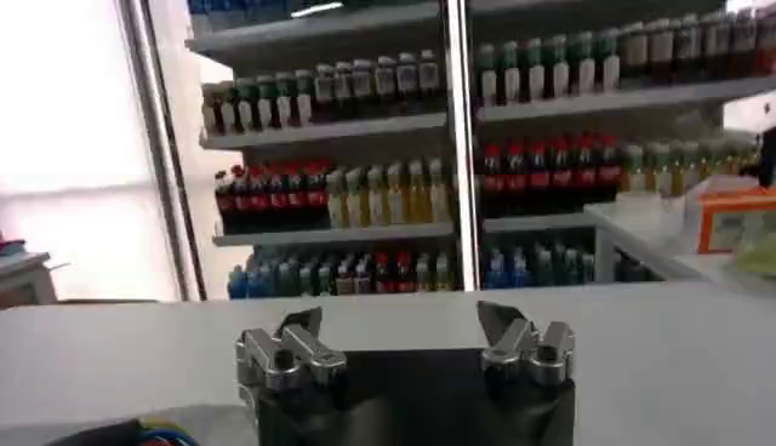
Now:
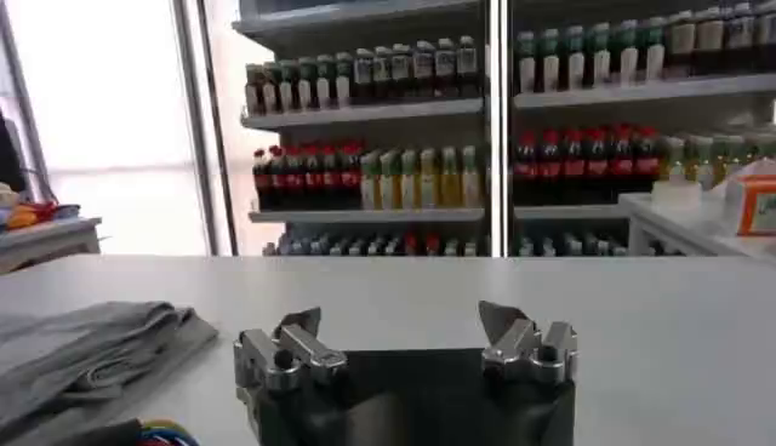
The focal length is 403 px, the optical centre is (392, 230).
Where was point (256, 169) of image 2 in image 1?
[218, 191]
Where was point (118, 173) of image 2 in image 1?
[72, 197]
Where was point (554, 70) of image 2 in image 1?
[515, 83]
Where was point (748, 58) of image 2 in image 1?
[698, 68]
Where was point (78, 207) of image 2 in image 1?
[23, 243]
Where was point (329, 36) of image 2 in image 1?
[287, 53]
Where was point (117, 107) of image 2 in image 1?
[67, 127]
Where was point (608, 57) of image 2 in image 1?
[566, 69]
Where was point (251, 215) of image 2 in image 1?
[215, 239]
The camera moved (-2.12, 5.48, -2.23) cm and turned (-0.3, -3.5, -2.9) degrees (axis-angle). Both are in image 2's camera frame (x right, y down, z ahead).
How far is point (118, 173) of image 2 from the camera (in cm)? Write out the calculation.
Match in image 1: (72, 197)
Lens distortion: small
Without the rotation = (72, 197) rotated by (0.3, 3.5, 2.9) degrees = (112, 182)
Shift in y = 182 − 173 = 9 px, too small to triangulate
Estimated depth ≈ 243.4 cm
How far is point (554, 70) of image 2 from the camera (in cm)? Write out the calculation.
Match in image 1: (515, 83)
Lens distortion: small
Without the rotation = (515, 83) rotated by (0.3, 3.5, 2.9) degrees = (550, 85)
Shift in y = 85 − 70 = 15 px
Pixels from centre = 85 − 230 = -145 px
Depth = (focal length × move down − pixels from centre × move ahead) / shift = (403 × 5.48 − (-145) × (-2.23)) / 15 = (2208.44 − 323.35) / 15 = 1885.09 / 15 = 125.7 cm
